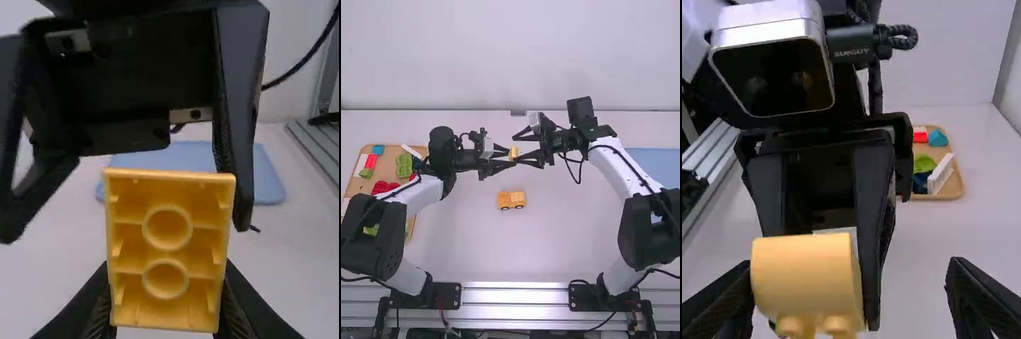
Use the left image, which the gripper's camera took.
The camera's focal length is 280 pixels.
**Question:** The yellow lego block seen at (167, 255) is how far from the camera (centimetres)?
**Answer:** 7.6 centimetres.

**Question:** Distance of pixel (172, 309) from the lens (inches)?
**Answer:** 3.1 inches.

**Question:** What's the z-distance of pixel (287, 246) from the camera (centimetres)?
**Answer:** 44.0 centimetres.

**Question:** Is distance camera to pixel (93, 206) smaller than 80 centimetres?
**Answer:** Yes.

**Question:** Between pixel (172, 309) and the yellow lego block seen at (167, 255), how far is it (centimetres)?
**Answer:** 1.7 centimetres.

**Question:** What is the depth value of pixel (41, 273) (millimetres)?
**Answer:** 399 millimetres.

